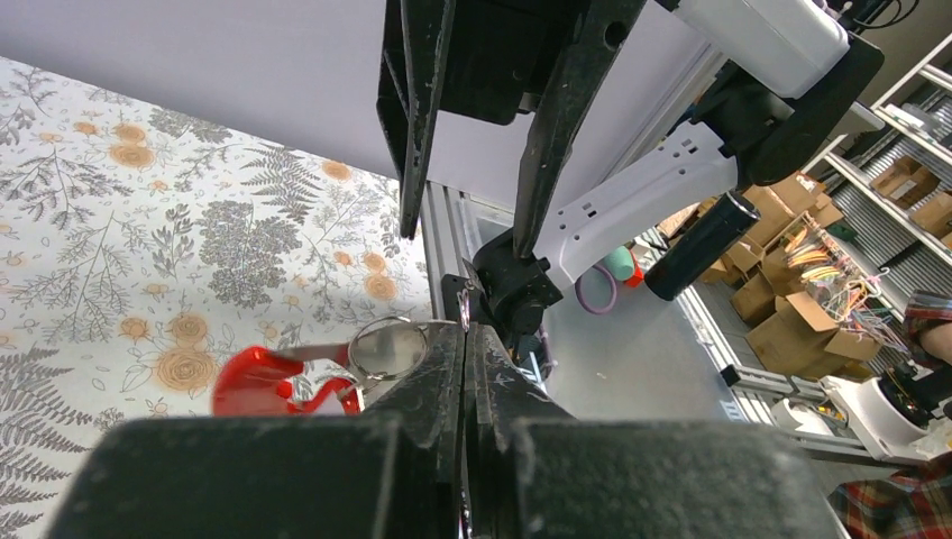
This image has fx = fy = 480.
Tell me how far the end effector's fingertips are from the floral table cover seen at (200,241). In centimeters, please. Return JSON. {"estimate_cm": 44.0}
